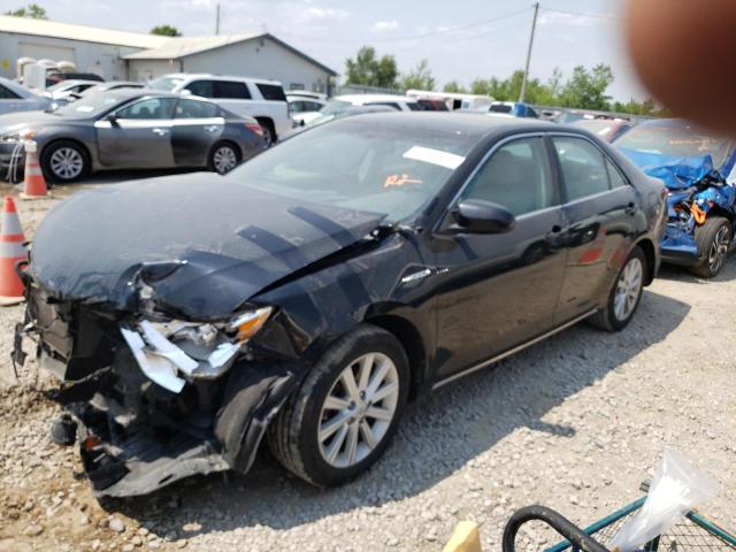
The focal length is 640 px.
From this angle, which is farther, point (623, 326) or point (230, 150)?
point (230, 150)

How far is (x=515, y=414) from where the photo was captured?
3.59 m

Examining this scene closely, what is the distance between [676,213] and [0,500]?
645cm

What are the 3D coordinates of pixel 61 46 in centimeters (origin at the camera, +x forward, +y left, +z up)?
(3841, 1828, 1369)

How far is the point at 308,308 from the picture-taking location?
8.57 feet

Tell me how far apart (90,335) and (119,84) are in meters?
14.3

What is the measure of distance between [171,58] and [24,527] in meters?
36.3

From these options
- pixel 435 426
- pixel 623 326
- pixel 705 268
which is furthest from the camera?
pixel 705 268

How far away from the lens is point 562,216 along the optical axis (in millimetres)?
3941

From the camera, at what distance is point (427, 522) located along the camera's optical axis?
2689 mm

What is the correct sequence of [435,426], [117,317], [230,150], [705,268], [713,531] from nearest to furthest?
[713,531], [117,317], [435,426], [705,268], [230,150]

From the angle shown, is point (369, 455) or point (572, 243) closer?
point (369, 455)

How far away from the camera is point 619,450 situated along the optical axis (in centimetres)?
337

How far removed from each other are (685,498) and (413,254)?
151cm

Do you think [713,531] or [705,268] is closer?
[713,531]

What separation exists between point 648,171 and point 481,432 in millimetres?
4815

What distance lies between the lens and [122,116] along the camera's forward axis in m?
9.72

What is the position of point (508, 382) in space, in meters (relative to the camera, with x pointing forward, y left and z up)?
(3.96, -0.87, -0.66)

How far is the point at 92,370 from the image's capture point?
2.86 m

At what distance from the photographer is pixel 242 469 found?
246 centimetres

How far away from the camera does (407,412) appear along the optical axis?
3480mm

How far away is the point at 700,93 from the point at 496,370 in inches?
144

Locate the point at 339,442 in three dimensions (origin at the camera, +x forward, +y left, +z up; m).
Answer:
(2.79, 0.12, -0.72)
